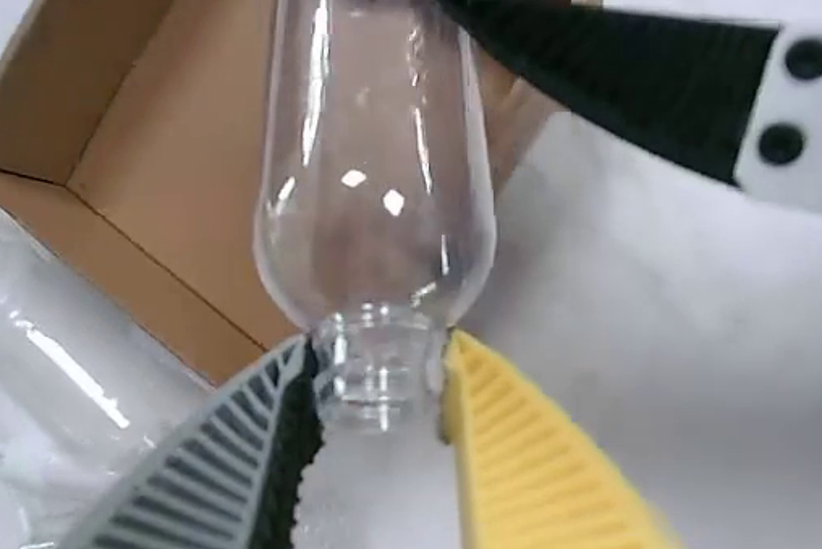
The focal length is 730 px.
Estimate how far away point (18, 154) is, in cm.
26.6
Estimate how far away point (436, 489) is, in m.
0.25
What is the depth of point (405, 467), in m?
0.25
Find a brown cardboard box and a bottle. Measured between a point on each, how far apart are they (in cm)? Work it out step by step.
Brown cardboard box: pixel (110, 131), depth ≈ 29.9 cm
Bottle: pixel (374, 229), depth ≈ 11.3 cm
Offset in the image plane ≈ 12.0 cm
Depth offset = 29.9 - 11.3 = 18.6 cm
Distance = √(offset in the image plane² + depth offset²) = √(12.0² + 18.6²) = 22.1 cm
